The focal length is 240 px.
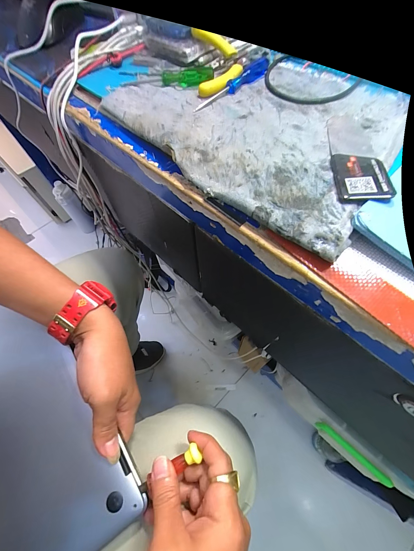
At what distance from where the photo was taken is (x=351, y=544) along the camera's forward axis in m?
0.630

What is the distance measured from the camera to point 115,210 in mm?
442

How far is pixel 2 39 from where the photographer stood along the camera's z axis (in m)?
0.390

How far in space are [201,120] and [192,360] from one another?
0.819 m

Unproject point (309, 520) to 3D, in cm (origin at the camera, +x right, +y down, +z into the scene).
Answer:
(29.1, 69.4, 66.7)

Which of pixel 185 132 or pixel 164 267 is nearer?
pixel 185 132

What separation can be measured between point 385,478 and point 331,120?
434 millimetres

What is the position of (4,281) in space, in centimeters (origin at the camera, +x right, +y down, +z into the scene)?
(-20.1, 0.6, 23.6)

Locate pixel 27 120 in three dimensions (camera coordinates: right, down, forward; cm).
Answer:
(-32.5, -28.2, 43.5)

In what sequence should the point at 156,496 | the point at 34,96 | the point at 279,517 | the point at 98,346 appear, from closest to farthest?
the point at 156,496
the point at 98,346
the point at 34,96
the point at 279,517

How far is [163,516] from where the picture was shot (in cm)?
18.0

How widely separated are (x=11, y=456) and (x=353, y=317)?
1.155 feet

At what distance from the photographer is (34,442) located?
0.817 ft

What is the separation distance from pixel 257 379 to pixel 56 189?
113.7 cm

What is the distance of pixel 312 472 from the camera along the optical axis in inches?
27.66

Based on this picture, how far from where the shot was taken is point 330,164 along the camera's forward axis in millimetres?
193

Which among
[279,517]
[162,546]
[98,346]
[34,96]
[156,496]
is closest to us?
[162,546]

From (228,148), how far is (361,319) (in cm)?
17.1

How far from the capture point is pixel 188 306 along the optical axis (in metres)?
0.643

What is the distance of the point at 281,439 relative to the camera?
0.760 m

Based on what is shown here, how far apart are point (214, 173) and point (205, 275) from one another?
17.3cm

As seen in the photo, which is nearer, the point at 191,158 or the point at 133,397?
the point at 191,158
